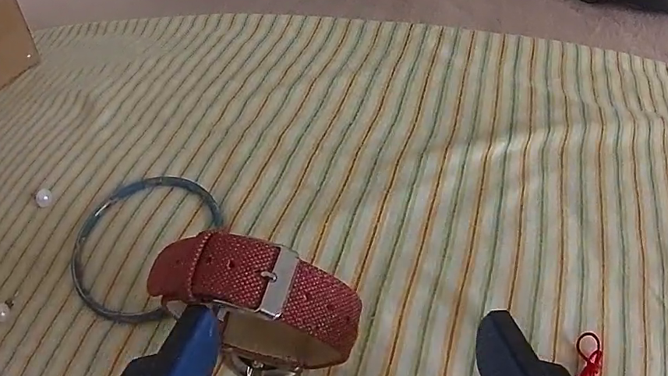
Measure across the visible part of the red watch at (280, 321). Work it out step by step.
Actual span: about 6.1 cm
Edge pixels: (164, 249), (344, 360)
Apparent span = sqrt((344 - 164)^2 + (360 - 249)^2) = 211 px
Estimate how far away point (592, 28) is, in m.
0.29
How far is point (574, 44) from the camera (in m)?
0.26
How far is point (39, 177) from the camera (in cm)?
21.8
